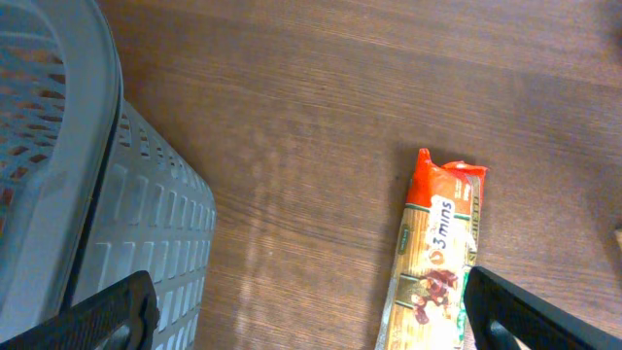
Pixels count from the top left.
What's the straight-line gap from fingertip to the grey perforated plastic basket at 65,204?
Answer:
roughly 94 mm
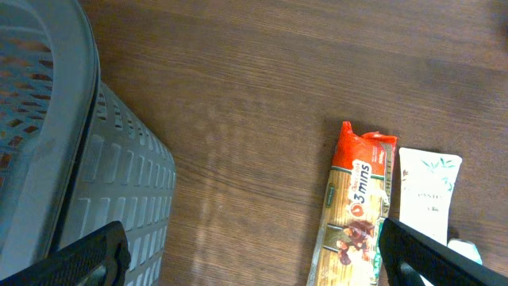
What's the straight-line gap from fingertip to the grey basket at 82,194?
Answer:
roughly 108 mm
